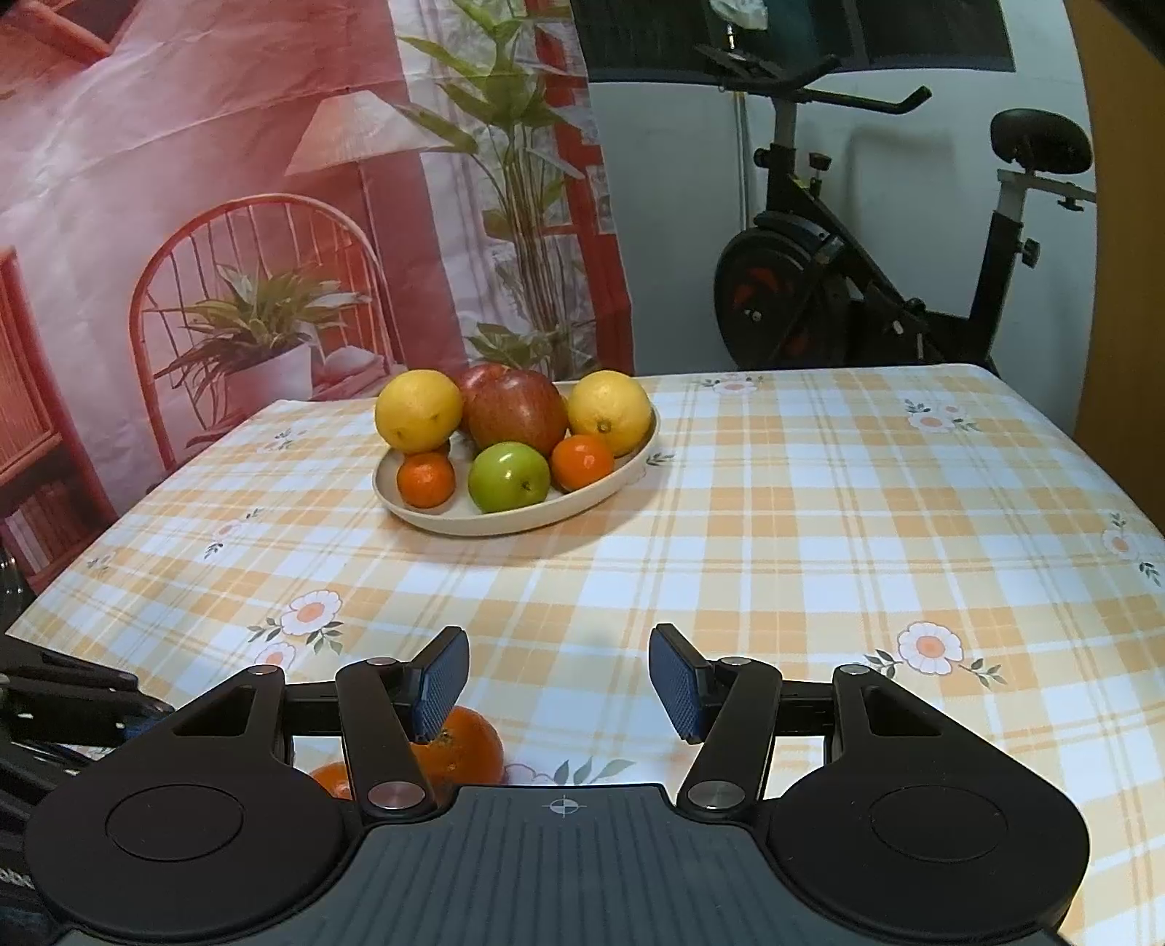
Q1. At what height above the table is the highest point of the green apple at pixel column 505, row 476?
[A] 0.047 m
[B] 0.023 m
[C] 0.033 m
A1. A

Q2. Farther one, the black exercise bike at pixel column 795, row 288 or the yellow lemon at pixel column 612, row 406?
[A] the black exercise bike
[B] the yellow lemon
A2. A

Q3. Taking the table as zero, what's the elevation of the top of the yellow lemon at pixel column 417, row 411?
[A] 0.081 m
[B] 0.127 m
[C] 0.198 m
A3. A

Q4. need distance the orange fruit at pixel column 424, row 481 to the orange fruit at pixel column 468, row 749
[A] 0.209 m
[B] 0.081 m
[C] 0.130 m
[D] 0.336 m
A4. A

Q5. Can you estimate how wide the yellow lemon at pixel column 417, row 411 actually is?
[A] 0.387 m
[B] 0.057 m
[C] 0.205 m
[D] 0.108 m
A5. B

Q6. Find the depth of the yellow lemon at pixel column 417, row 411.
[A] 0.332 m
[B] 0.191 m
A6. A

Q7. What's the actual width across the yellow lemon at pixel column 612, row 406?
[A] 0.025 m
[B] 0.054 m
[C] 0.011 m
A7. B

